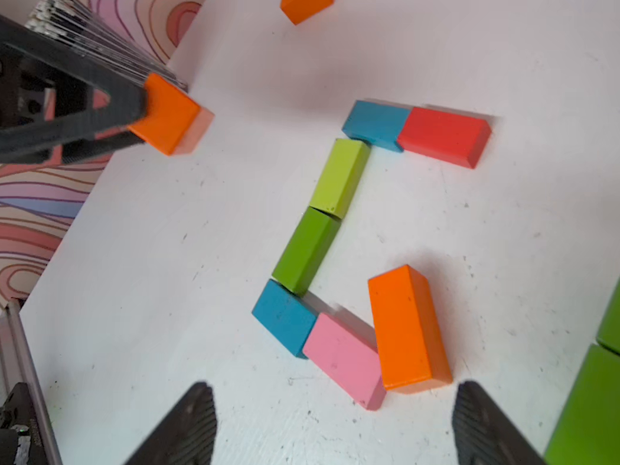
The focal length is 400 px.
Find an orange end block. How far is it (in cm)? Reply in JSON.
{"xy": [174, 124], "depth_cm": 21.6}
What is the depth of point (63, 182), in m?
0.671
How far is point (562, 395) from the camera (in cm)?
19.2
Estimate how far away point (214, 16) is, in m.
0.674
